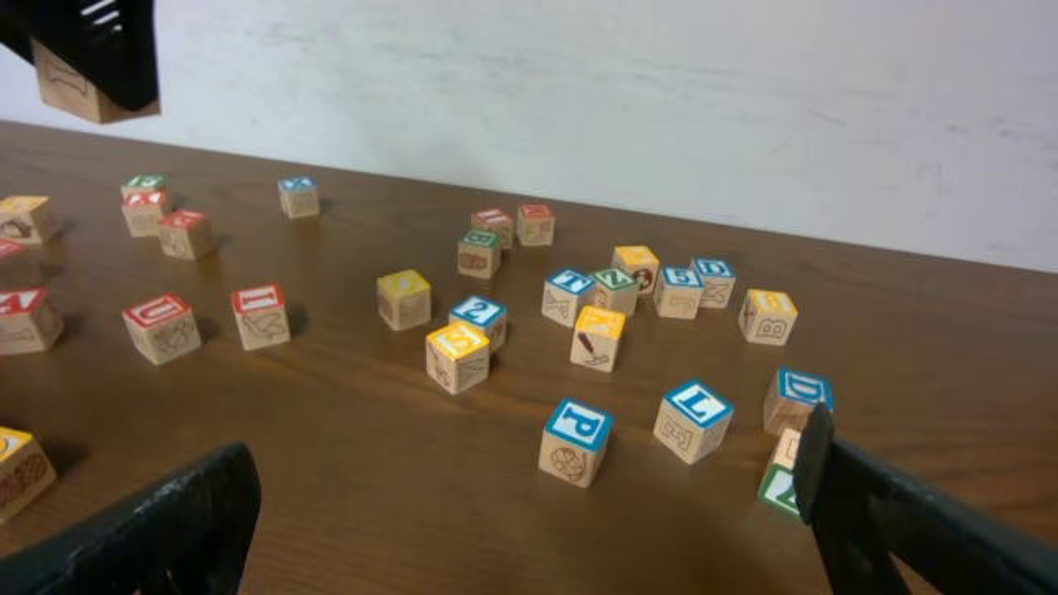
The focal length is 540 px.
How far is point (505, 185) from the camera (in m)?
0.626
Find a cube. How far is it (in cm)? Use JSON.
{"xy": [574, 440], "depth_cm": 27.9}
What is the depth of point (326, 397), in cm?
33.1
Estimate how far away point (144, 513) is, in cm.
6.8
